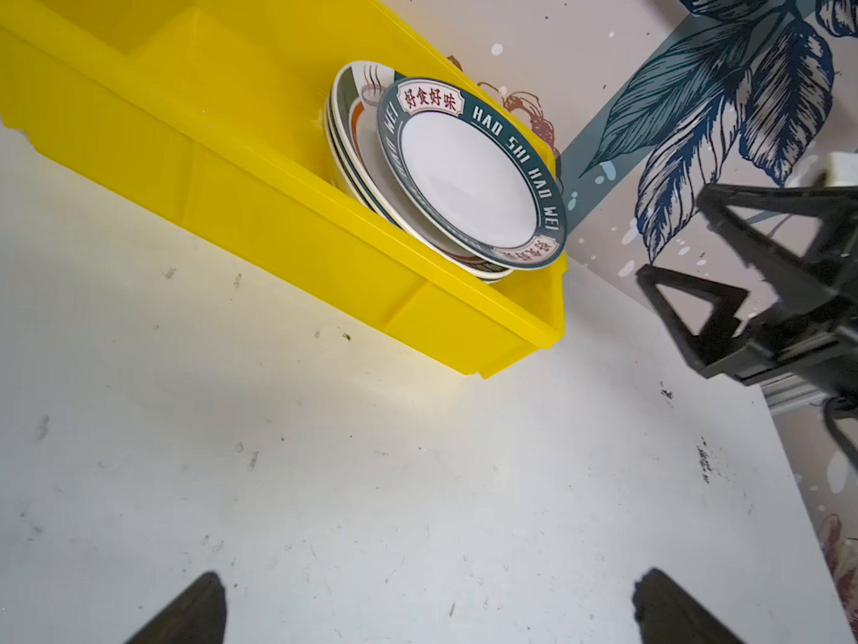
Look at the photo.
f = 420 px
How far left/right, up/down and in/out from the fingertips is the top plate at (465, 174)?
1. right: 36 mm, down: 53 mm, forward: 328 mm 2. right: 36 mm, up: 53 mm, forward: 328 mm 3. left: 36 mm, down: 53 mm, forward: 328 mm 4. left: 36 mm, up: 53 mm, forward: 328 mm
2
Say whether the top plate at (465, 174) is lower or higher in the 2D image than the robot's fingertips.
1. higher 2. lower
1
